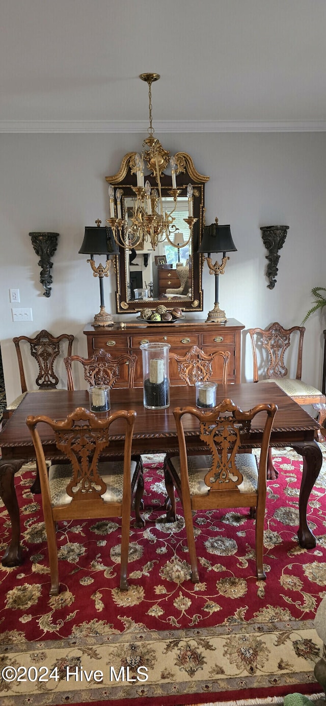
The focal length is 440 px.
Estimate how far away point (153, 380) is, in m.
2.438
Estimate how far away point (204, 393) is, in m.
2.391
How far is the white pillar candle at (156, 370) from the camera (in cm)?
240.8
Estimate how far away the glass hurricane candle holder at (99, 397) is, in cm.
240.8
